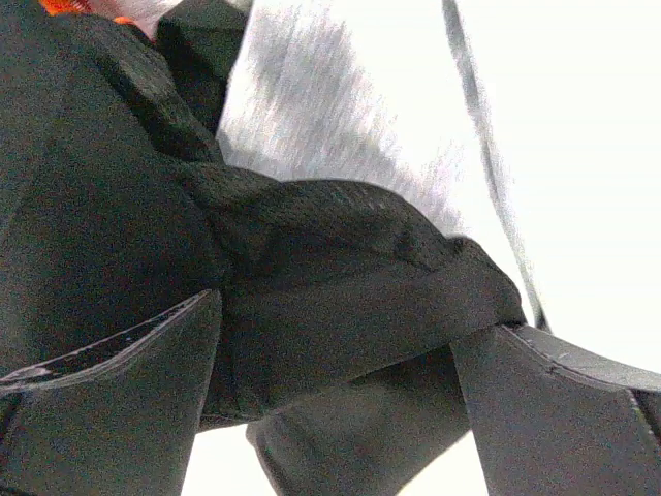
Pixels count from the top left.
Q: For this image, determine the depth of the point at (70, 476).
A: around 2.7 in
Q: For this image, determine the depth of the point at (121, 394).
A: around 3.2 in
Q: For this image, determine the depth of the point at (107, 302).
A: around 4.9 in
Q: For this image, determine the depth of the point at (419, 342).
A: around 4.9 in
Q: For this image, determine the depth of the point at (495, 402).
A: around 4.1 in
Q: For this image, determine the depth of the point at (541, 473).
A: around 3.2 in
